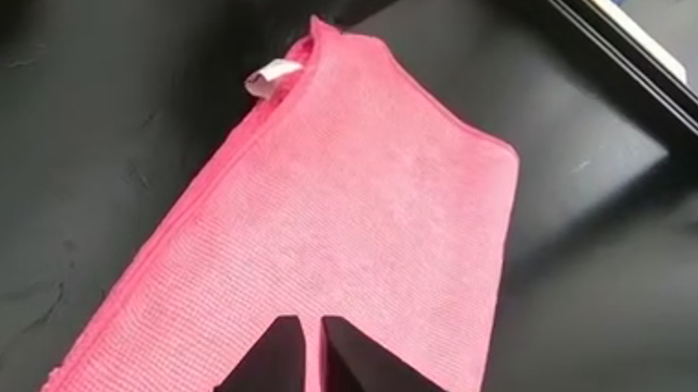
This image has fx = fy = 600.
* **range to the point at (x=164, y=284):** 7.6 inches
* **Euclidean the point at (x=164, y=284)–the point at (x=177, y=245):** 0.7 inches
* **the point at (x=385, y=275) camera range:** 10.1 inches
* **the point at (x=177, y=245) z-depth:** 8.0 inches
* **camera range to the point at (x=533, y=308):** 12.4 inches
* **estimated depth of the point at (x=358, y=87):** 12.0 inches
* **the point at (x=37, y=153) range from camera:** 7.8 inches
